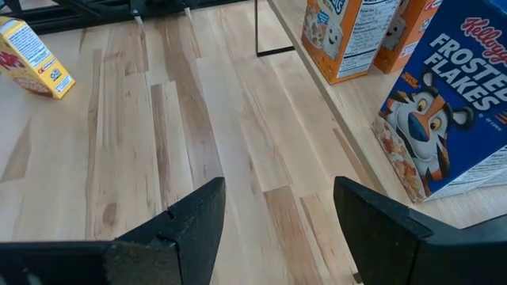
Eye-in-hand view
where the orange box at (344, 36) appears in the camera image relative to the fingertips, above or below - above
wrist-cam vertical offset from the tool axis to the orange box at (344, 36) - up by 6.4 cm
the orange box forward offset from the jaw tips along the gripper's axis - 12.8 cm
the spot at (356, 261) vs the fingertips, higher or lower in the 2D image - lower
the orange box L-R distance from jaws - right by 5.8 cm
